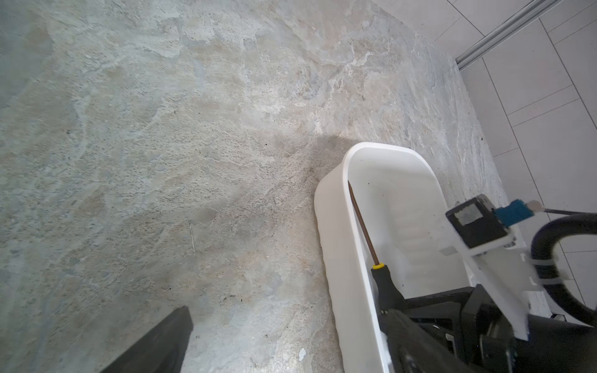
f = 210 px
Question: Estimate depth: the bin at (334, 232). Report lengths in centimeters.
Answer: I'd say 20.0 cm.

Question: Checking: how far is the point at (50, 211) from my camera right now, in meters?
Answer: Depth: 0.135 m.

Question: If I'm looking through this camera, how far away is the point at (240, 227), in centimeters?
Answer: 19.2 cm, roughly.

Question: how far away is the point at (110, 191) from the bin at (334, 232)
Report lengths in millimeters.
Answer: Looks like 183 mm.

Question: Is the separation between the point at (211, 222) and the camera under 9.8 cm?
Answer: No.

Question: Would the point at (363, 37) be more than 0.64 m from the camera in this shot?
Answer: No.

